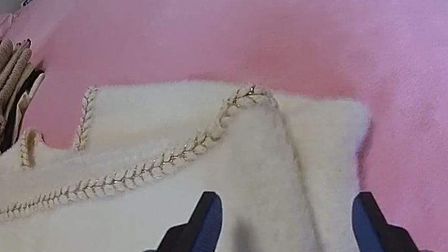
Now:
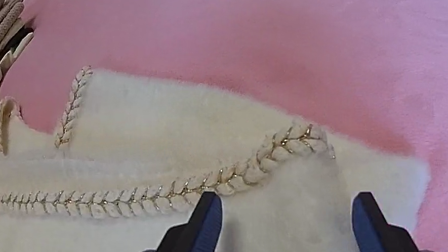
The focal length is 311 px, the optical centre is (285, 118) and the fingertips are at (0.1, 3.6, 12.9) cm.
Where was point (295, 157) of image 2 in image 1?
[242, 110]
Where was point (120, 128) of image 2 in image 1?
[125, 127]
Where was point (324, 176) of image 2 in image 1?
[267, 120]
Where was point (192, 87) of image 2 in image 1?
[178, 84]
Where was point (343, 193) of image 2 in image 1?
[288, 135]
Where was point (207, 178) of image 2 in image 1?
[187, 144]
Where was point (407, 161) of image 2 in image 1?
[345, 101]
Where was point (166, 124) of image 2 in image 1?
[161, 116]
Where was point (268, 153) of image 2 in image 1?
[225, 112]
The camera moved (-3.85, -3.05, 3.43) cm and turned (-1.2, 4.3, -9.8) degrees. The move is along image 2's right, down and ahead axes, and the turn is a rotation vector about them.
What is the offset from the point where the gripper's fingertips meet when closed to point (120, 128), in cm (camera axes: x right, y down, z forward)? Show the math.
Same point in image 1: (125, 127)
Lens distortion: too large to triangulate
Estimated depth ≈ 19.7 cm
Right of the camera ≈ -11.6 cm
Down from the camera ≈ 0.7 cm
Offset = (right, down, depth) - fingertips = (-11.6, 0.7, 19.7) - (0.1, 3.6, 12.9) = (-11.7, -2.9, 6.8) cm
Is that point where the fingertips would close? no
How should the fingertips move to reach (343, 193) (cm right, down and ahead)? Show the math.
Same point in image 1: (288, 135)
Lens distortion: small
Without the rotation = (288, 135) rotated by (1.2, -4.3, 9.8) degrees = (262, 127)
Parallax in x = 262 - 343 = -81 px
Pixels from centre = 262 - 285 = -23 px
Depth = (focal length · move right - pixels from centre · move ahead) / parallax = (311 · (-3.85) - (-23) · 3.43) / (-81) = (-1197.35 - (-78.89)) / (-81) = -1118.46 / (-81) = 13.8 cm
Right of the camera ≈ 2.7 cm
Down from the camera ≈ 3.5 cm
Offset = (right, down, depth) - fingertips = (2.7, 3.5, 13.8) - (0.1, 3.6, 12.9) = (2.6, -0.1, 0.9) cm
Is that point where the fingertips would close? maybe
